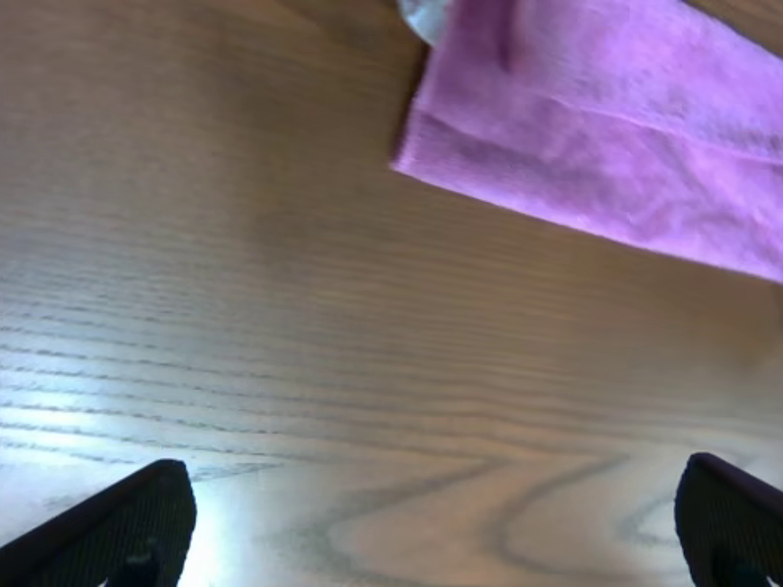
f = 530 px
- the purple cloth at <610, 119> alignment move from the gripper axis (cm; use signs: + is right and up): 9, 4
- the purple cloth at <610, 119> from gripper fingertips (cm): 21
